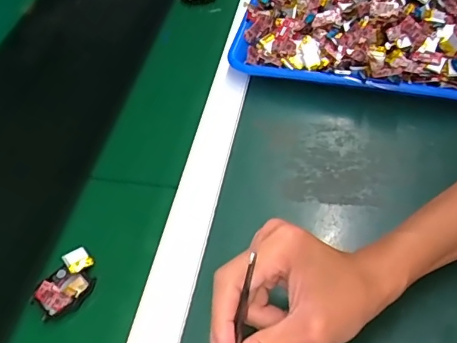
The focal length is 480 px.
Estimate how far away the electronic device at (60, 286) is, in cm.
40.6
